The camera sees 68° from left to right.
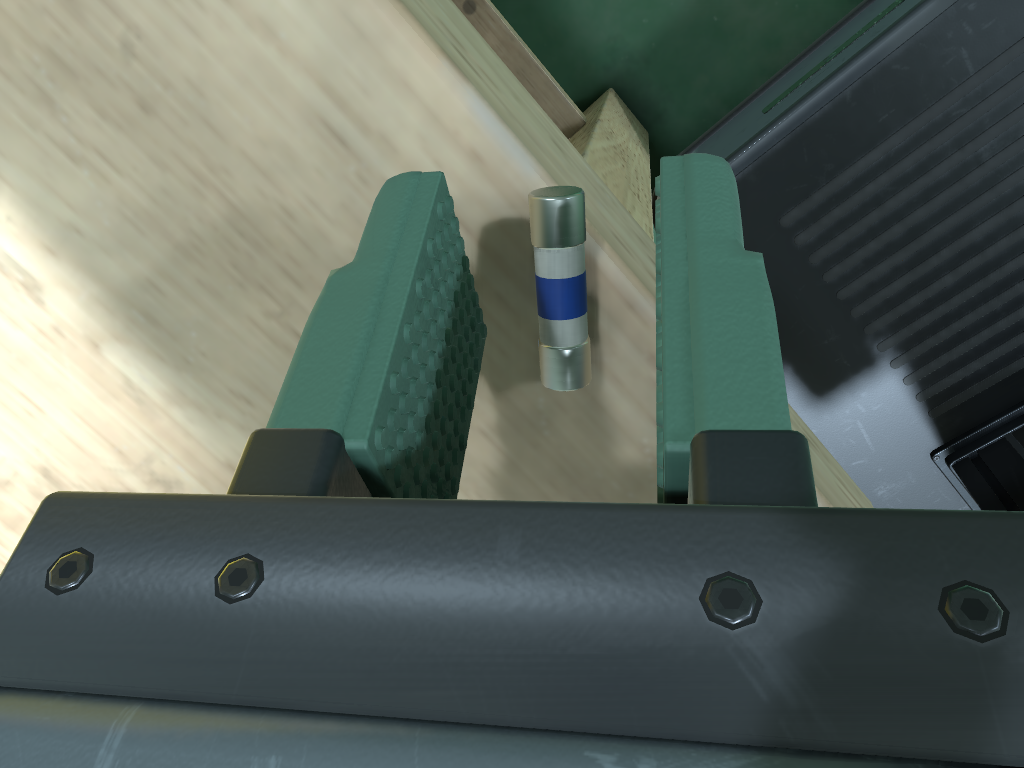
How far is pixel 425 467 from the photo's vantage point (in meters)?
0.107

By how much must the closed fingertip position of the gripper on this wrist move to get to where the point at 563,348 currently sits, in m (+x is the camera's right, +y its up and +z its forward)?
(0.001, -0.015, 0.016)

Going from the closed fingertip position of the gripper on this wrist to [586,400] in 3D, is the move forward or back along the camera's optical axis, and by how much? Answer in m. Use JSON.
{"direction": "forward", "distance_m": 0.031}

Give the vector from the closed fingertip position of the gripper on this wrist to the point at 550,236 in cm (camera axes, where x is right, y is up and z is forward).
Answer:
(-0.2, 0.5, 0.7)

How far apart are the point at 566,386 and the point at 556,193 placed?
3.7 centimetres

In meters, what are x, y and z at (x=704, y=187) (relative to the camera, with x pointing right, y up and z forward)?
(0.026, 0.027, 0.104)

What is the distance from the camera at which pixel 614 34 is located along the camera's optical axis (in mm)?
851

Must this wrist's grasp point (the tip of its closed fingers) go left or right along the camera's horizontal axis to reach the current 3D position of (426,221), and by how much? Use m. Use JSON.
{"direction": "left", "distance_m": 0.021}

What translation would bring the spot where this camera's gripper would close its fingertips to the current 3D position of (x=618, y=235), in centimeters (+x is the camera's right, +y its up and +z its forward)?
(1.4, 1.0, 3.1)

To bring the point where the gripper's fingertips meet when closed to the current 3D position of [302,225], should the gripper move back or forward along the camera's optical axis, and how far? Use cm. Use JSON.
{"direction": "forward", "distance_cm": 2.4}

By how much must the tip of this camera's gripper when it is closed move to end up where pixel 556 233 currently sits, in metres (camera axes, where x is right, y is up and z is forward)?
(-0.001, 0.005, 0.006)

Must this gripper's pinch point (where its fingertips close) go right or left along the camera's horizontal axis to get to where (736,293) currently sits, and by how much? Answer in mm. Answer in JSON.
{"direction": "right", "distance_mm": 18}

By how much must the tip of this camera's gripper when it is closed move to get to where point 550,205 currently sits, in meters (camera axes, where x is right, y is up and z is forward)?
(-0.002, 0.009, 0.004)

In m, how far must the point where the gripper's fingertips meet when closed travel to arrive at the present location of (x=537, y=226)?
0.010

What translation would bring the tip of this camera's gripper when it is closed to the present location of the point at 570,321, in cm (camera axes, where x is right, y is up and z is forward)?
(0.3, -1.0, 1.4)

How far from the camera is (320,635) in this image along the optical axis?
0.065 meters

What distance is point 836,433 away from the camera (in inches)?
29.48

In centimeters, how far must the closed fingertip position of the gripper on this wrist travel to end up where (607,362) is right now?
3.4
